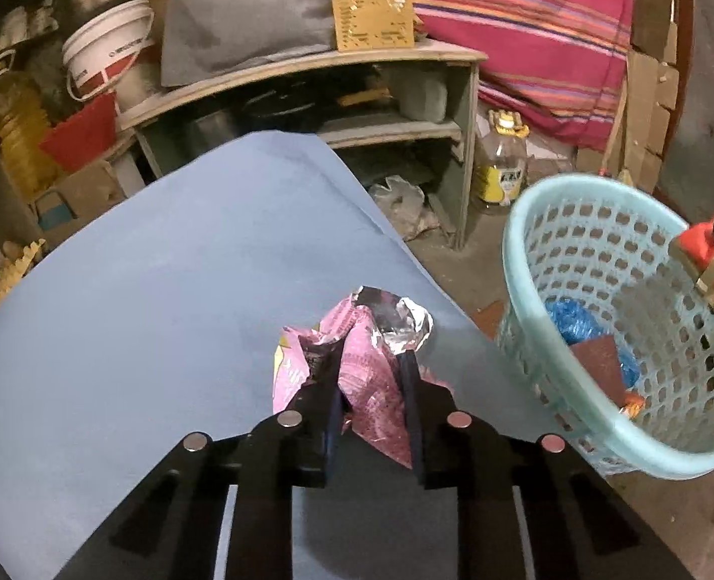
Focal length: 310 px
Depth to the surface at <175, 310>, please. 18.4 centimetres
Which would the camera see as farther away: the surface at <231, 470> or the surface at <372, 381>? the surface at <372, 381>
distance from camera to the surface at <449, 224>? 86.8 centimetres
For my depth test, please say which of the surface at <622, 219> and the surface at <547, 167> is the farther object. the surface at <547, 167>
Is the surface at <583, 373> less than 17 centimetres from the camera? yes
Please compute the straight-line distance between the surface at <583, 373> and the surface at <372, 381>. 9.0 centimetres
